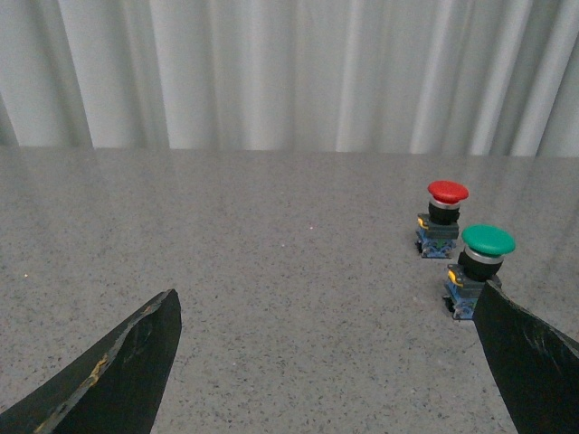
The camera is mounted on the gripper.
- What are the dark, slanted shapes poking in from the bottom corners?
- They are the fingers of the gripper the camera is mounted on.
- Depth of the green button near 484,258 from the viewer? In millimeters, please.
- ~276 millimeters
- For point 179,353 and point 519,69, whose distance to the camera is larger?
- point 519,69
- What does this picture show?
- Two push-button switches stand on a speckled grey-brown surface in front of a white corrugated backdrop, with dark gripper fingers reaching in from the bottom corners.
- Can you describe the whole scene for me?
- A mostly empty, speckled grey-brown surface stretches back to a pale, ridged backdrop that looks like a curtain or panel. Two small push-button switches, one with a red cap and one with a green cap, stand toward the right. The black fingers of a gripper show at the lower left and lower right.
